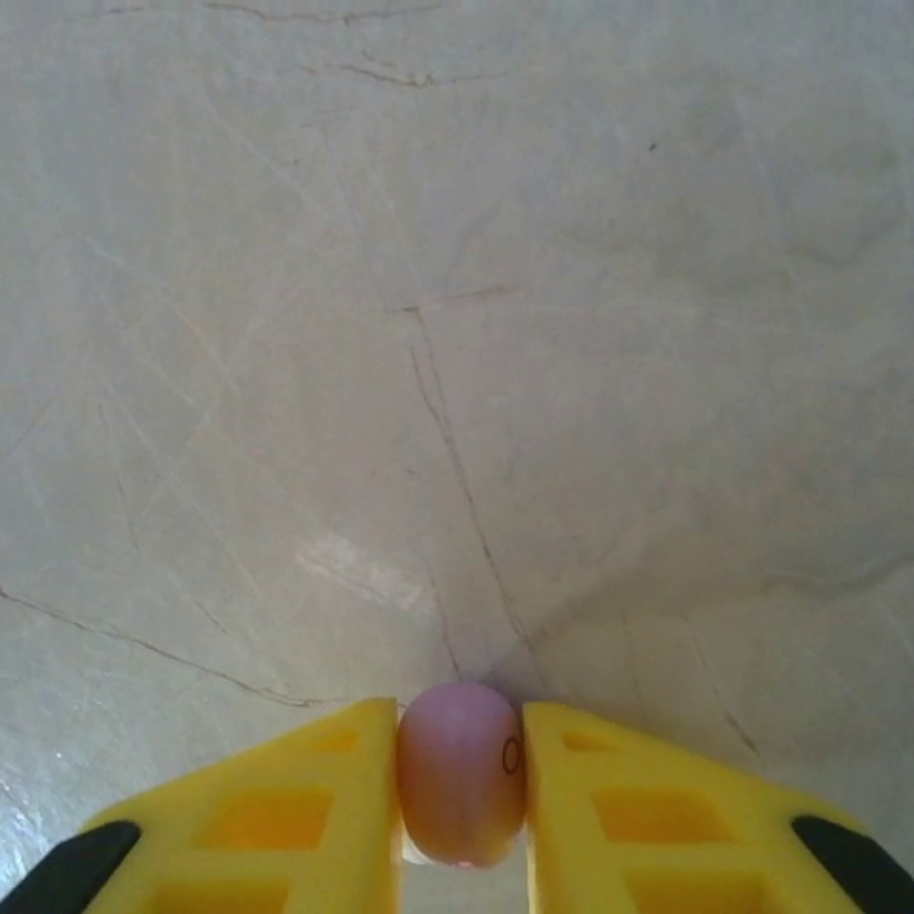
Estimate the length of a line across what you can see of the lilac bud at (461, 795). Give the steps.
Real size ≈ 2.0 cm
Edge pixels: (461, 680), (461, 867)
Size in pixels = 867 - 680 = 187 px
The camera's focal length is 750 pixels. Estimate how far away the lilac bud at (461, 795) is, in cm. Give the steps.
Distance = focal length · real size / size in pixels = 750 · 2.0 / 187 = 8.0 cm
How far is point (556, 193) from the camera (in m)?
0.08
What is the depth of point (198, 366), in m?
0.10
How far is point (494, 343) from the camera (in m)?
0.08
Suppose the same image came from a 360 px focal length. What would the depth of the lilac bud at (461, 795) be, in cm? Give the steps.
Distance = focal length · real size / size in pixels = 360 · 2.0 / 187 = 3.9 cm
